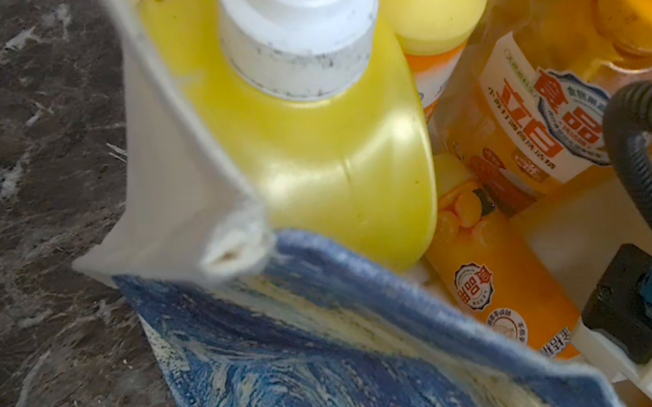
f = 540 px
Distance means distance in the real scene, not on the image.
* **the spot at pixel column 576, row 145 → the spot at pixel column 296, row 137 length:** 17.9 cm
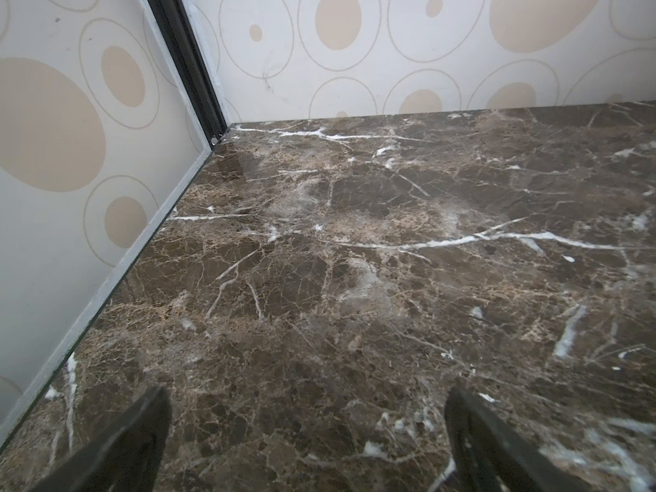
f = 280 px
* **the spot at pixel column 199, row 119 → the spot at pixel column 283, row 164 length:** 20.8 cm
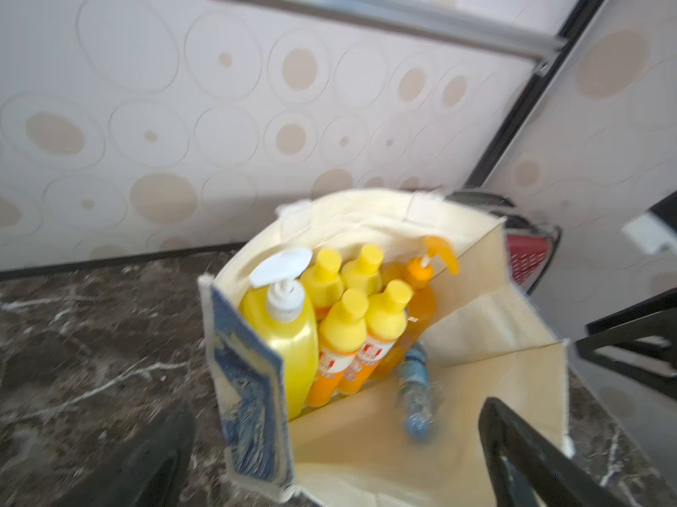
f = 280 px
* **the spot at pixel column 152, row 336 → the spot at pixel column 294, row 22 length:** 48.9 cm
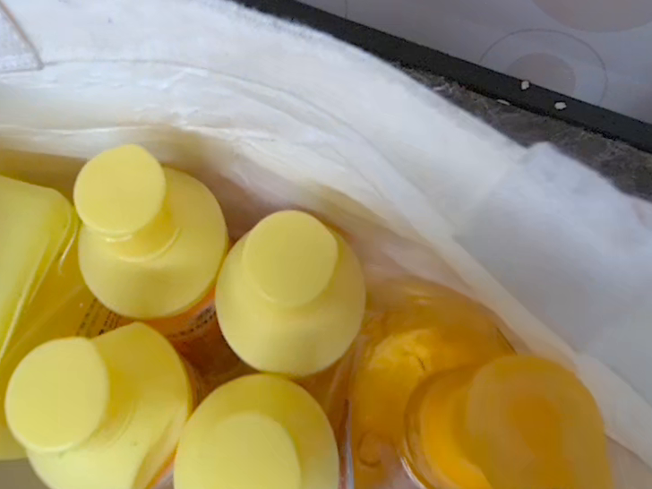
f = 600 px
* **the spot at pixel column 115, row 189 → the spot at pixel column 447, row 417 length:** 11.6 cm
